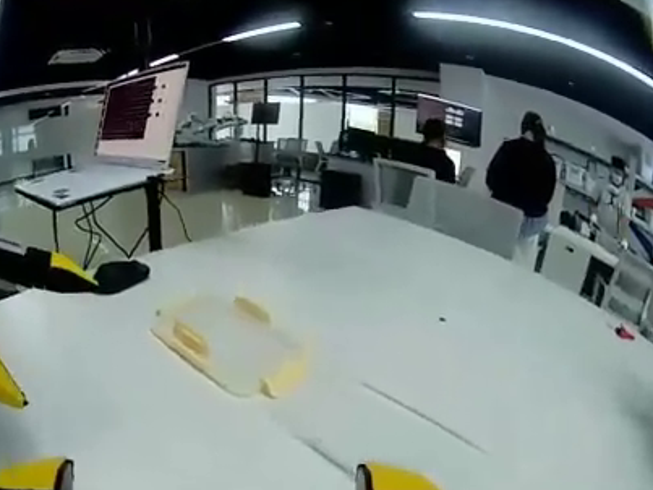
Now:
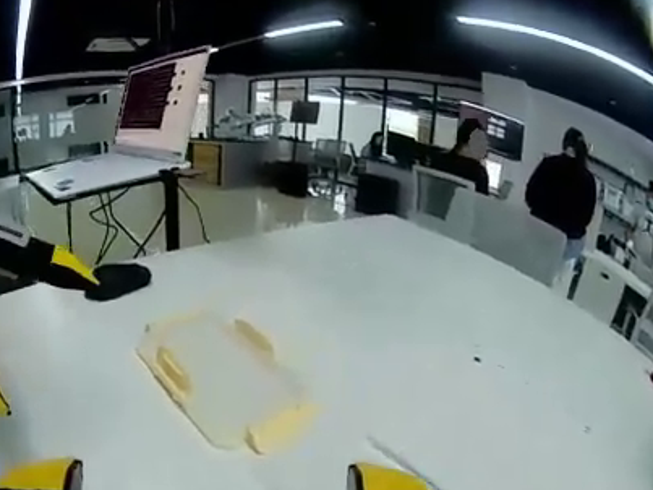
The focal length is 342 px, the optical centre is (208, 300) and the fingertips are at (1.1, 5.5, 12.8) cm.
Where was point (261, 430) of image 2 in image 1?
[273, 381]
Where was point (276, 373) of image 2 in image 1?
[277, 338]
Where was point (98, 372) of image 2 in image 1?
[120, 350]
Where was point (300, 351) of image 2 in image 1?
[294, 319]
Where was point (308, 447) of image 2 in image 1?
[313, 390]
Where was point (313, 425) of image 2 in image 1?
[314, 375]
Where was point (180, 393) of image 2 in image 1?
[199, 358]
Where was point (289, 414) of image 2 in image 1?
[292, 367]
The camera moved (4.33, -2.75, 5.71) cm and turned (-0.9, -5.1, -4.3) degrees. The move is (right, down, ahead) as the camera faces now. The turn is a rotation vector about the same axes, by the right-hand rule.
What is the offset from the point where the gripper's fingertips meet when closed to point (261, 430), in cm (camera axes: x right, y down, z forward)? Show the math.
In image 1: (273, 381)
Lens distortion: too large to triangulate
Estimated depth ≈ 26.2 cm
Right of the camera ≈ 4.4 cm
Down from the camera ≈ 10.5 cm
Offset = (right, down, depth) − fingertips = (4.4, 10.5, 26.2) − (1.1, 5.5, 12.8) = (3.3, 5.0, 13.4) cm
Between the fingers? no
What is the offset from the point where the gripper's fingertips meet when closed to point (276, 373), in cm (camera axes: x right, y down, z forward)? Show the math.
In image 1: (277, 338)
Lens distortion: too large to triangulate
Estimated depth ≈ 33.5 cm
Right of the camera ≈ 6.9 cm
Down from the camera ≈ 7.4 cm
Offset = (right, down, depth) − fingertips = (6.9, 7.4, 33.5) − (1.1, 5.5, 12.8) = (5.8, 1.9, 20.7) cm
Between the fingers? no
